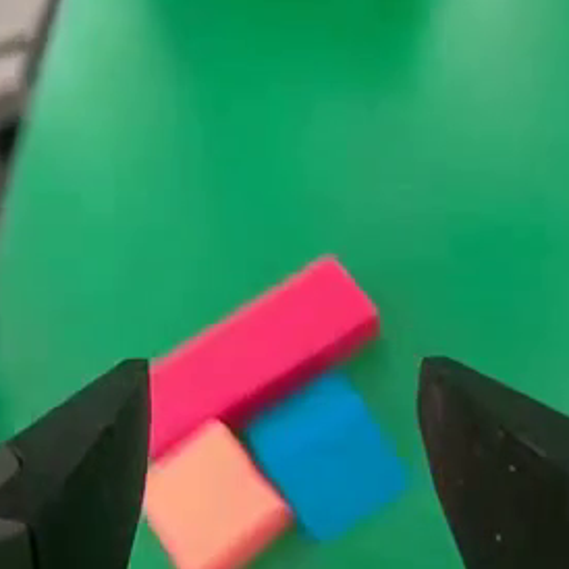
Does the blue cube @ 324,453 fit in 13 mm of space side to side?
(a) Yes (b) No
b
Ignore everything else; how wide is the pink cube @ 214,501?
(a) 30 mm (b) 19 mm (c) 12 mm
a
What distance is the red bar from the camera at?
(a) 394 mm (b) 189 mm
b
